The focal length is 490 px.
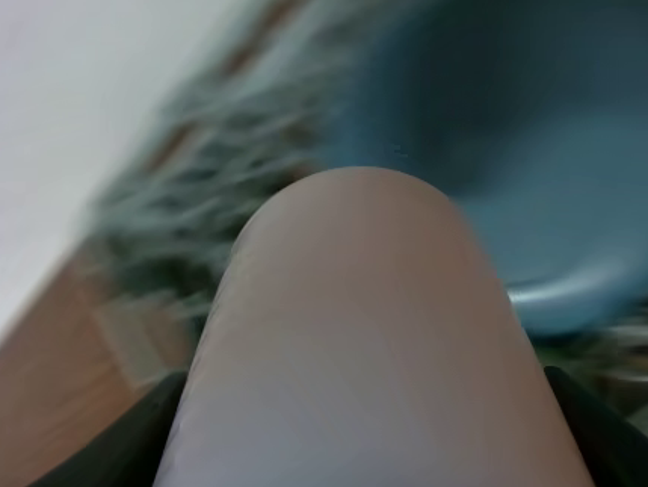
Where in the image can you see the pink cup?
(376, 341)

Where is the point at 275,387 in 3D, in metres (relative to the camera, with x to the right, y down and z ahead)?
(-0.007, 0.021, 0.074)

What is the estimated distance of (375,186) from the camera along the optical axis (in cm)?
11.1

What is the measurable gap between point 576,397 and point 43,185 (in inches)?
19.22

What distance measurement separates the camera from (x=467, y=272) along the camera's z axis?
9.6cm

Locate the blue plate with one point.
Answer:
(556, 130)

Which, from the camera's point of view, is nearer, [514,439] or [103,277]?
[514,439]

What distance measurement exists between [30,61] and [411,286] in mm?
374

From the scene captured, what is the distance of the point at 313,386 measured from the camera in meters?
0.073

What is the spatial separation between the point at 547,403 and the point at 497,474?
0.81 inches

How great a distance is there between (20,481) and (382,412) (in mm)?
721

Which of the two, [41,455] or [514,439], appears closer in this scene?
[514,439]

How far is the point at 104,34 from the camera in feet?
1.207

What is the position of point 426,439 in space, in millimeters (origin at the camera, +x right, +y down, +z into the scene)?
(14, 27, 66)

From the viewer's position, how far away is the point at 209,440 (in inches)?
2.85

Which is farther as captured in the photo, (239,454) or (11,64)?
(11,64)

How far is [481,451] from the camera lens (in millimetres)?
65

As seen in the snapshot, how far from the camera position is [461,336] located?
8.1 cm

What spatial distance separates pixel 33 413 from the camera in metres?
0.610
